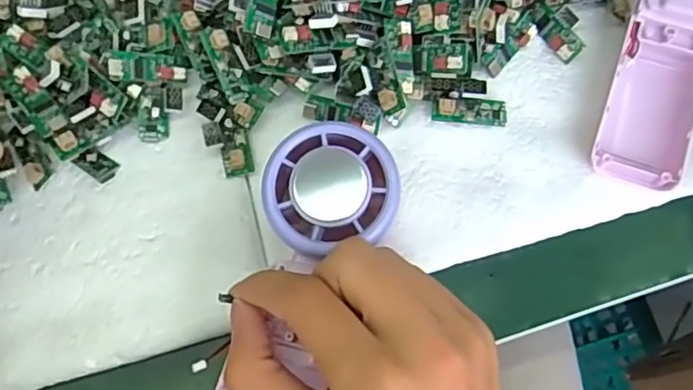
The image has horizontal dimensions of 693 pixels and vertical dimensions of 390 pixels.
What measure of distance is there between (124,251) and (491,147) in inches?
7.40

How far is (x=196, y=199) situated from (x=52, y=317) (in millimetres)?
83

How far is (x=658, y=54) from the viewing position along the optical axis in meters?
0.30

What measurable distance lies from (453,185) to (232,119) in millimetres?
116

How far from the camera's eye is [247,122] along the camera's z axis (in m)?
0.31

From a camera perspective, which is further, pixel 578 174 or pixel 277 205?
pixel 578 174

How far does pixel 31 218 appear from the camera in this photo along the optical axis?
1.009 ft

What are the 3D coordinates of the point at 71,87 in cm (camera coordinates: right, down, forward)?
(-13.3, -5.3, 30.0)

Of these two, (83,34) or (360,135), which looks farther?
(83,34)

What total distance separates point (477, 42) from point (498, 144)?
0.05 m

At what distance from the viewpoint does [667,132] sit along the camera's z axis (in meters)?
0.29

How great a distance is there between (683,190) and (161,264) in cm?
25.6

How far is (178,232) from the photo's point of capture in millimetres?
301

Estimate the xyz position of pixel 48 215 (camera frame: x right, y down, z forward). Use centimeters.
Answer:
(-14.5, 0.9, 30.7)

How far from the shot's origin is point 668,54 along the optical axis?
0.30 meters

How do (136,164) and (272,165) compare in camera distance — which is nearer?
(272,165)

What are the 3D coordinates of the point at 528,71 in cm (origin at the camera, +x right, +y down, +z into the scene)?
(9.8, -6.7, 32.0)

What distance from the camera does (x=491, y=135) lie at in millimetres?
310

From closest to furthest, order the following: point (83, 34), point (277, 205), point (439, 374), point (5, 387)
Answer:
1. point (439, 374)
2. point (277, 205)
3. point (5, 387)
4. point (83, 34)

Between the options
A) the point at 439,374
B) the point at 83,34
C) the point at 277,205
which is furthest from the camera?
the point at 83,34

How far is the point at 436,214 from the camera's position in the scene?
0.30 m

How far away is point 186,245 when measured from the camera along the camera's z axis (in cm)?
29.9

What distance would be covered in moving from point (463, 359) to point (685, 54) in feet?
0.67
